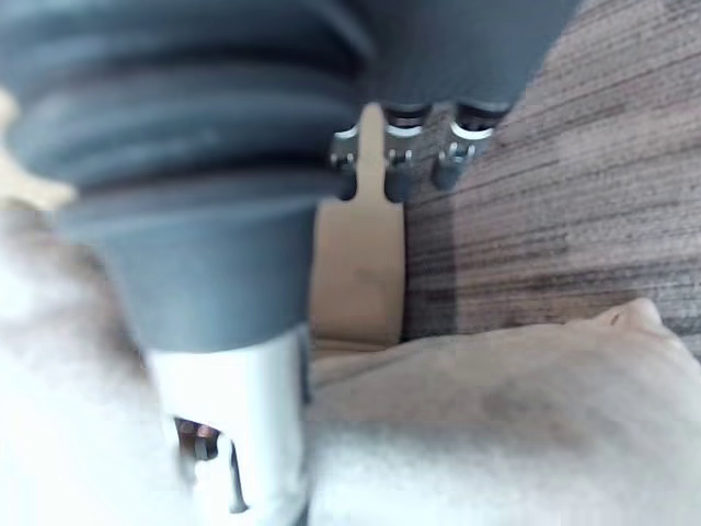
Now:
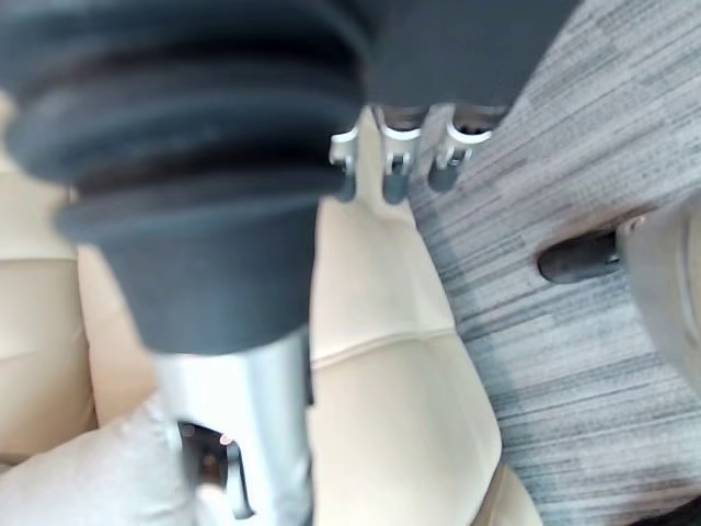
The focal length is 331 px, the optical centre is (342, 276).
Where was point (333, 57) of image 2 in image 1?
on the gripper
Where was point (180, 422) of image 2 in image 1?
on the gripper
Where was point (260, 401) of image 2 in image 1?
on the gripper
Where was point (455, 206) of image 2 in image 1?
hidden
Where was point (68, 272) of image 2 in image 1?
out of view
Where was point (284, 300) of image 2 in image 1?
on the gripper
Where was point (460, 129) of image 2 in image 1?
on the gripper
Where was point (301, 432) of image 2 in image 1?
on the gripper
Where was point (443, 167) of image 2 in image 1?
on the gripper
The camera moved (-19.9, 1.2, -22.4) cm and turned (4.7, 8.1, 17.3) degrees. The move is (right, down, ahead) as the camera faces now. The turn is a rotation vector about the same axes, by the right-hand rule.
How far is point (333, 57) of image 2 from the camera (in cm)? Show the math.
Match in image 1: it moves with the camera, so can't triangulate
Depth ≈ 5.5 cm
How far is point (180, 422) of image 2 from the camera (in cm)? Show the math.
Match in image 1: it moves with the camera, so can't triangulate
Depth ≈ 6.4 cm
